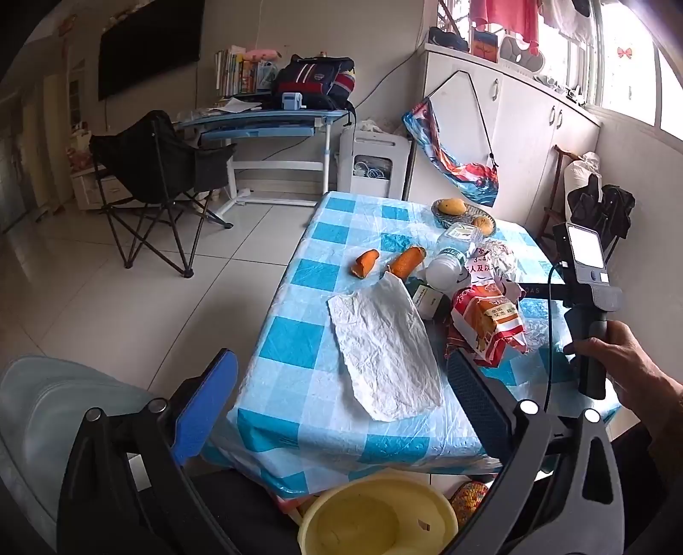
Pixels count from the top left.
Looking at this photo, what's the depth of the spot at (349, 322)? It's 288 mm away.
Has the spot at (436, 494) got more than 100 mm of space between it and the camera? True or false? true
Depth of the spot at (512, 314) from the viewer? About 204 mm from the camera.
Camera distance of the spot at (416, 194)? Looks like 1351 mm.
